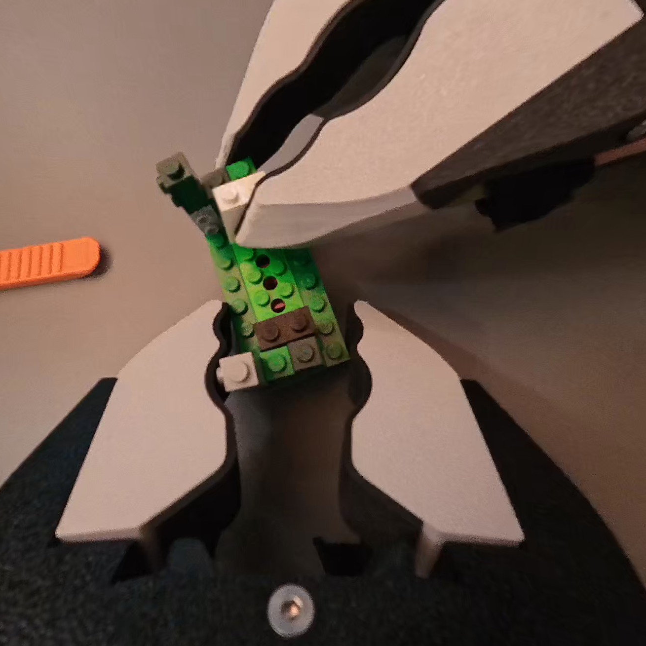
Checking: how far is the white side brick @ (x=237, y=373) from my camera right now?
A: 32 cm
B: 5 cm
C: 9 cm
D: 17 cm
C: 9 cm

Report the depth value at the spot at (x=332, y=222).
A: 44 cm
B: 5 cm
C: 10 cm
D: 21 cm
C: 10 cm

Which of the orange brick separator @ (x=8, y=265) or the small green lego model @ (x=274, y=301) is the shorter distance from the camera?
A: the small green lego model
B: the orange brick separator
A: the small green lego model

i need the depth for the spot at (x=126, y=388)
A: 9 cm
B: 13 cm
A: 9 cm

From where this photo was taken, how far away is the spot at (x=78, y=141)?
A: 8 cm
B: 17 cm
B: 17 cm

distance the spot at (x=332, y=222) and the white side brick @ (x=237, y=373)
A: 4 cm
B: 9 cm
A: 4 cm

